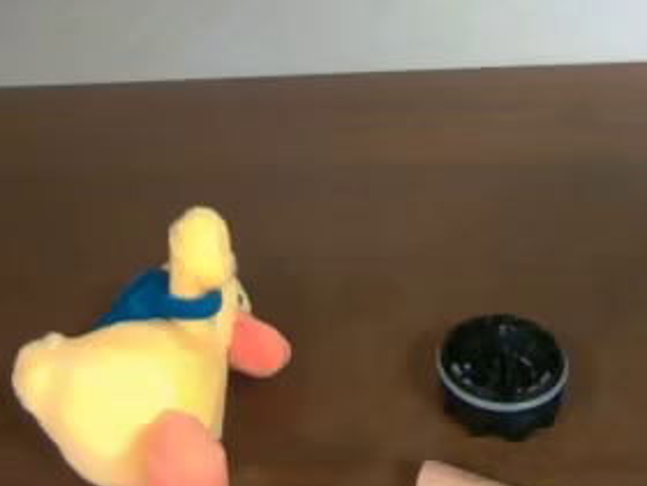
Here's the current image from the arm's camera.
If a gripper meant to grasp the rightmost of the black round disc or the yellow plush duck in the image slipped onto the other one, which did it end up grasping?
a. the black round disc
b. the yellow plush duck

b

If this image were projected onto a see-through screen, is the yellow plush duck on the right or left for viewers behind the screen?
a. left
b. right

b

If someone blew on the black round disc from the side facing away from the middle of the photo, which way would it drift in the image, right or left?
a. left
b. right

a

